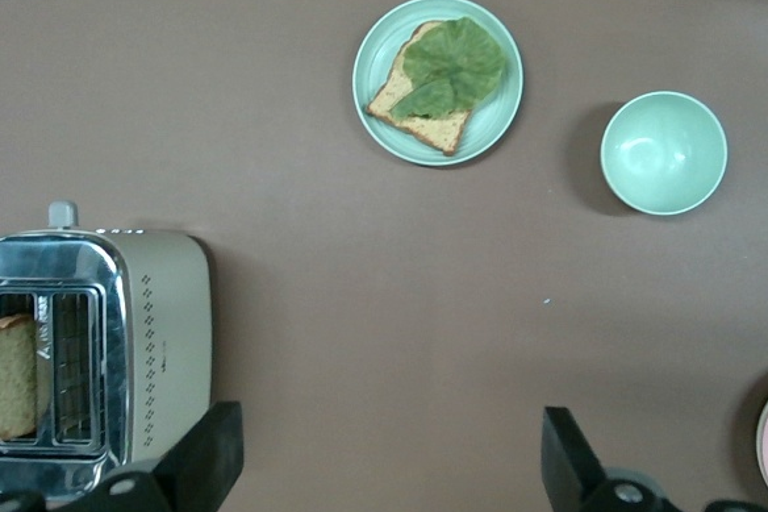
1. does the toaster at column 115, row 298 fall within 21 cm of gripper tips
No.
